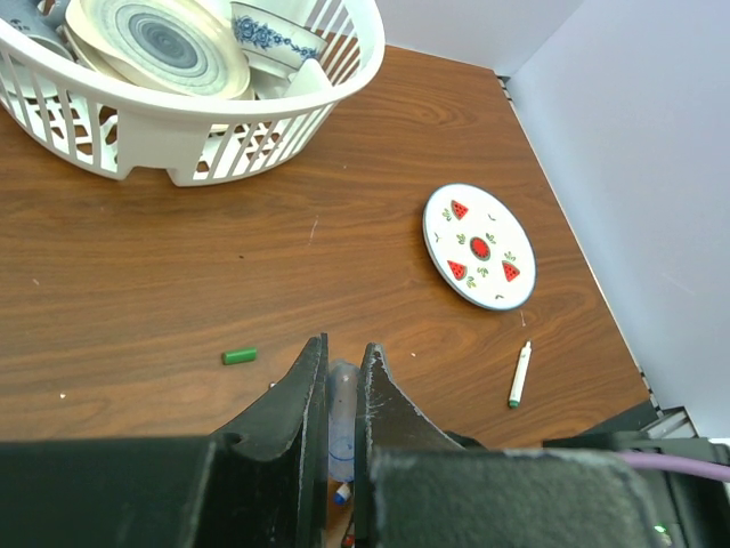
(1) What's the camera depth reading for the green cap located at column 241, row 357?
A: 1.06 m
B: 0.67 m
C: 0.43 m
D: 1.65 m
Solution: C: 0.43 m
(2) Does the pale bluish translucent pen cap located at column 340, row 394 lie farther from the camera than the point at column 266, row 340?
A: No
B: Yes
Solution: A: No
(3) What distance separates the white basket located at column 172, row 150 from the camera?
A: 0.05 m
B: 0.10 m
C: 0.20 m
D: 0.41 m
Solution: D: 0.41 m
(4) Going by depth from the camera, is the point at column 499, row 38 the nearer one relative to the point at column 264, row 22?
A: No
B: Yes
Solution: A: No
